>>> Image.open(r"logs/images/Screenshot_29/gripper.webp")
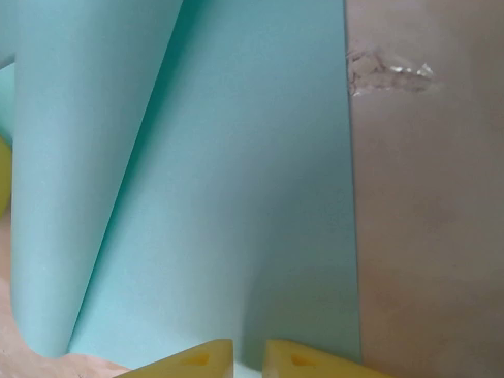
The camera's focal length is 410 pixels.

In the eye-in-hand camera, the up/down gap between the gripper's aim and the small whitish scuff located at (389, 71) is 6.4 cm up.
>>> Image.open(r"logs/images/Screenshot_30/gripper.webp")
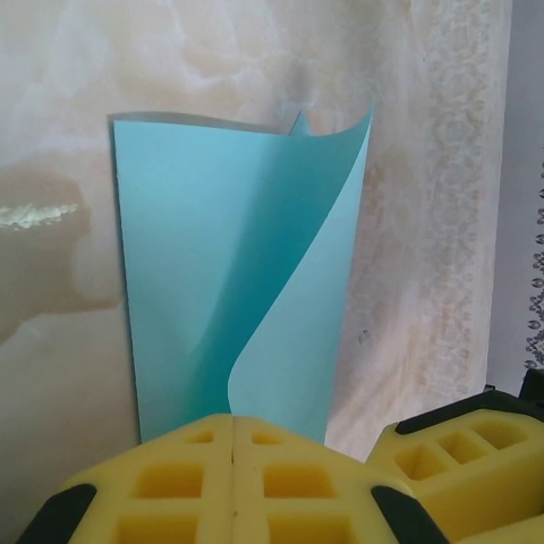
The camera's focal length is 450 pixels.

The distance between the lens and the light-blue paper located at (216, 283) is 10.3 cm.
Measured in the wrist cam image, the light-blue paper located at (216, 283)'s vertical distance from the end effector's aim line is 2.5 cm up.
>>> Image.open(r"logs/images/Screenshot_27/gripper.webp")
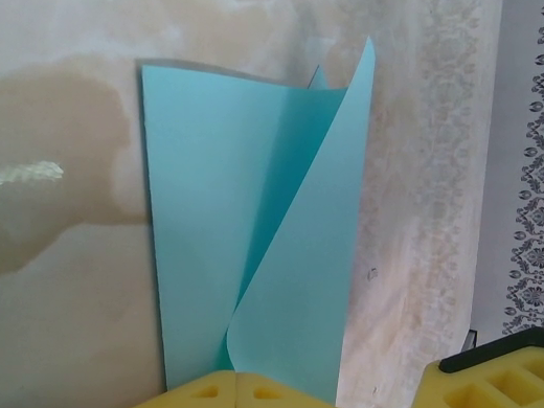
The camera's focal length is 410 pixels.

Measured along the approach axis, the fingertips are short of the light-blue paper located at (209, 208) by 1.5 cm.
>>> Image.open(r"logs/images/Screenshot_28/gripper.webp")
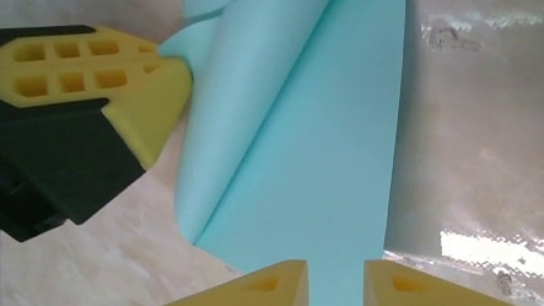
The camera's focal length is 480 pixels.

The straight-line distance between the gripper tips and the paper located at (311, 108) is 7.7 cm.
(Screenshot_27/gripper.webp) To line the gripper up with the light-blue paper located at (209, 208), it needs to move 0.6 cm to the left.
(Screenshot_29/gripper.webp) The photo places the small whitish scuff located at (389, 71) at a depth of 6.2 cm.
